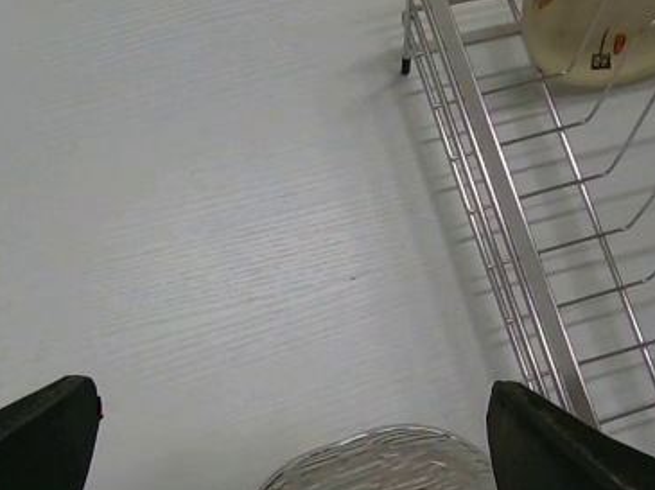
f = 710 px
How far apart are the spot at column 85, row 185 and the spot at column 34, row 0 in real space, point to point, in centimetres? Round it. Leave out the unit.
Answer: 11
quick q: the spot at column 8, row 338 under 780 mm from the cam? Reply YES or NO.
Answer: YES
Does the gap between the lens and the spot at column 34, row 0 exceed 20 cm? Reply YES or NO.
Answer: YES
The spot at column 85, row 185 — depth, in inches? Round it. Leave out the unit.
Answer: 15
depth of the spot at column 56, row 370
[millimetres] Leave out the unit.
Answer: 343
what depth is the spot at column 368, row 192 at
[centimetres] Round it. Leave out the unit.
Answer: 39
